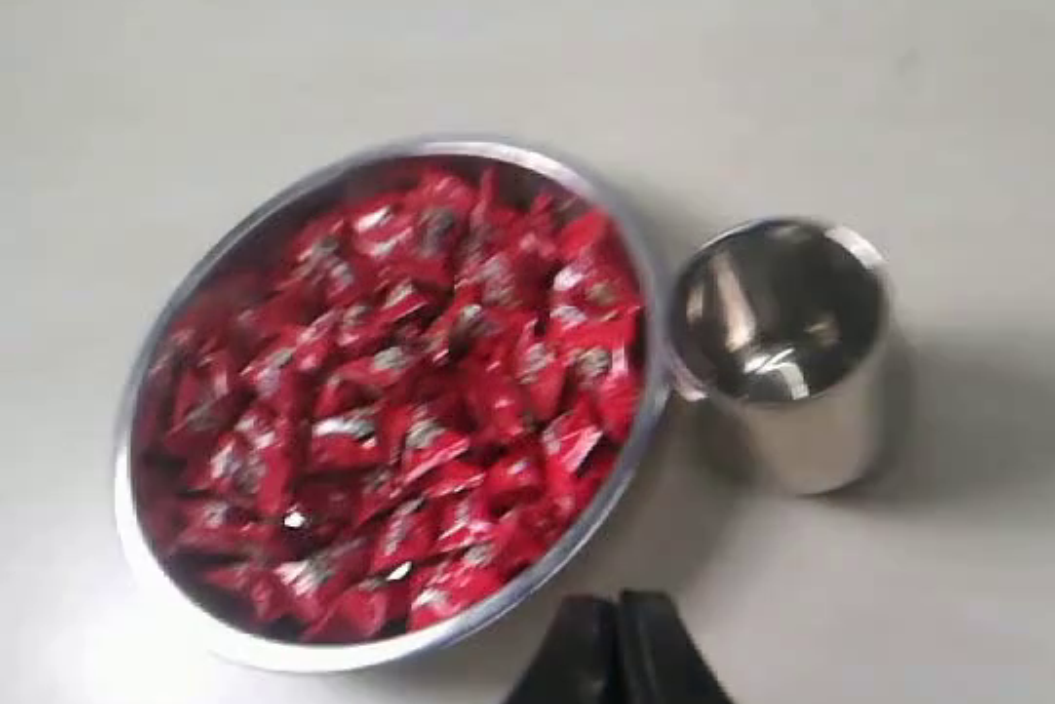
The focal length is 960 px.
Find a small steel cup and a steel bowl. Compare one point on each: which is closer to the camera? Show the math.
Small steel cup: pixel (782, 338), depth ≈ 32.2 cm
Steel bowl: pixel (531, 168), depth ≈ 39.5 cm
Depths: 32.2 < 39.5
Answer: small steel cup
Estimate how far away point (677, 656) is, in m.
0.098
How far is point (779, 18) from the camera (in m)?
0.442
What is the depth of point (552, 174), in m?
0.389
